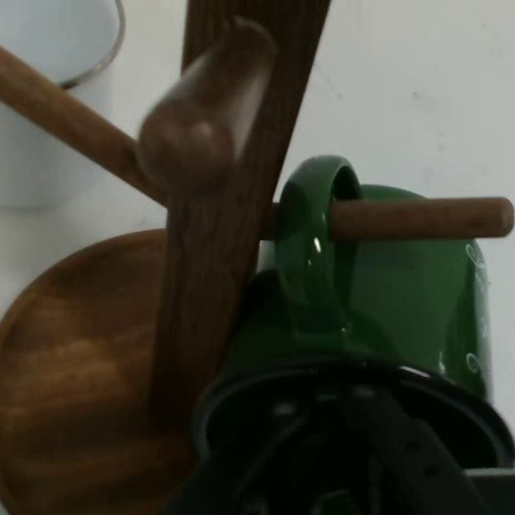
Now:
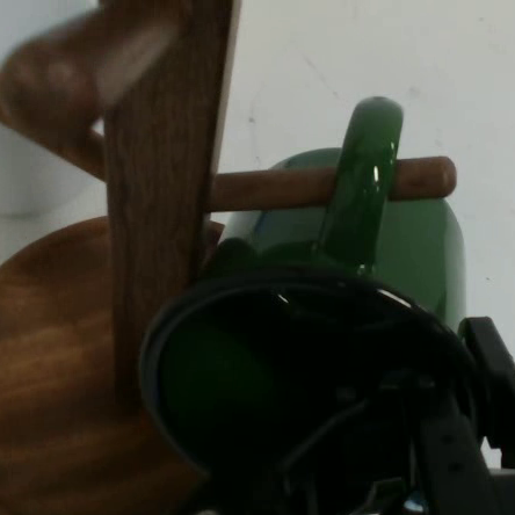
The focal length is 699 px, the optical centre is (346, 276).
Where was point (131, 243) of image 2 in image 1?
[184, 265]
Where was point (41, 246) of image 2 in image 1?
[74, 259]
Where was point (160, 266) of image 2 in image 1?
[209, 287]
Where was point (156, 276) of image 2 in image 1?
[203, 296]
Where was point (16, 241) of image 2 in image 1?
[49, 254]
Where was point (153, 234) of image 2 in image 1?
[207, 258]
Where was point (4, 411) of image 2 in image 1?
[38, 421]
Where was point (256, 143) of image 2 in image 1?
hidden
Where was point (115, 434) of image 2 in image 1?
[145, 446]
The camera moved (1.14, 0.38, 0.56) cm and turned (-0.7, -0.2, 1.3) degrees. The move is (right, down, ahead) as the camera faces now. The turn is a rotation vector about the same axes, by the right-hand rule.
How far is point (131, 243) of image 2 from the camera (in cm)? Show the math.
In image 1: (184, 265)
Lens distortion: small
Corrected for the turn = (184, 265) rotated by (0.7, 0.2, -1.3) degrees = (186, 260)
Disparity in x = 186 − 131 = 55 px
Pixels from centre = 186 − 346 = -160 px
Depth = (focal length × move right − pixels from centre × move ahead) ÷ disparity = (699 × 1.14 − (-160) × 0.56) ÷ 55 = (796.86 − (-89.6)) ÷ 55 = 886.46 ÷ 55 = 16.1 cm
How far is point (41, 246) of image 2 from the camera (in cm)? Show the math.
In image 1: (74, 259)
Lens distortion: small
Corrected for the turn = (74, 259) rotated by (0.7, 0.2, -1.3) degrees = (76, 257)
Disparity in x = 76 − 41 = 35 px
Pixels from centre = 76 − 346 = -270 px
Depth = (focal length × move right − pixels from centre × move ahead) ÷ disparity = (699 × 1.14 − (-270) × 0.56) ÷ 35 = (796.86 − (-151.2)) ÷ 35 = 948.06 ÷ 35 = 27.1 cm
